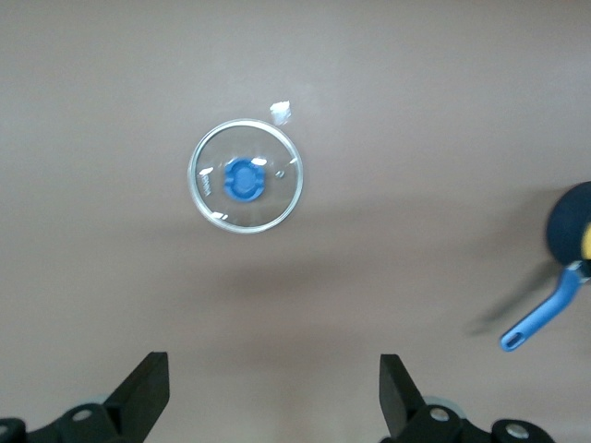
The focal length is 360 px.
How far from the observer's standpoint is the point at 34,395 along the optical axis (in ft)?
1.98

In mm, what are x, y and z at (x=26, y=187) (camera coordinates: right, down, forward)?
(-407, -56, 531)

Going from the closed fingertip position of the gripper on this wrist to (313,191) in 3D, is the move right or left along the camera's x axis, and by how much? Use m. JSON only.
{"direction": "right", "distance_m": 0.034}

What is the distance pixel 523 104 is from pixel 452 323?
1.228 ft

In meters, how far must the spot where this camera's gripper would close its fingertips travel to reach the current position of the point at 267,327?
0.45

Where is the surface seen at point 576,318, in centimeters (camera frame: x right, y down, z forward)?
(49.8, 16.7, 63.5)

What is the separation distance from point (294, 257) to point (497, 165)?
356 millimetres

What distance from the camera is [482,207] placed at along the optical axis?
0.58 metres

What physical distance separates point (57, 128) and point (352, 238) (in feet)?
1.54

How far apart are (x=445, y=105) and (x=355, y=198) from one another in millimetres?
196

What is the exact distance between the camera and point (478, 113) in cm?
54.8

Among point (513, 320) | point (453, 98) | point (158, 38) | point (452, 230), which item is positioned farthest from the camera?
point (513, 320)

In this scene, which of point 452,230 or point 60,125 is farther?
point 452,230

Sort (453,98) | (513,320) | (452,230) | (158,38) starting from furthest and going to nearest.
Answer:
(513,320) > (452,230) > (453,98) > (158,38)

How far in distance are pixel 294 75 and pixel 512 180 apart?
386mm

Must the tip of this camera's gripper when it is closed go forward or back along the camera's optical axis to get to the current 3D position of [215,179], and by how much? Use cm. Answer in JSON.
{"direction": "forward", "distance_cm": 38.0}

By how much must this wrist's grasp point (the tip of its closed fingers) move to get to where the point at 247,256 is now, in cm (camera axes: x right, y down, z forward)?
(-7.0, -1.3, 41.0)

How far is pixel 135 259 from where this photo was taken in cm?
56.4

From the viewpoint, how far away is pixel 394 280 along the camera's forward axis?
0.60 metres

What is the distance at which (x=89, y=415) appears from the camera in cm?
10.2

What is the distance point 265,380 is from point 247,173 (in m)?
0.37

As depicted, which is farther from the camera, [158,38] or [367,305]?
[367,305]

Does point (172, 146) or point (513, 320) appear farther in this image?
point (513, 320)

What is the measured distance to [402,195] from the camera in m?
0.57

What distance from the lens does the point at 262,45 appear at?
0.51 m

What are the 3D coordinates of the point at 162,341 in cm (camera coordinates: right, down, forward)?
(-22.8, 19.5, 59.6)

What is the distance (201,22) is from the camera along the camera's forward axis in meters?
0.50
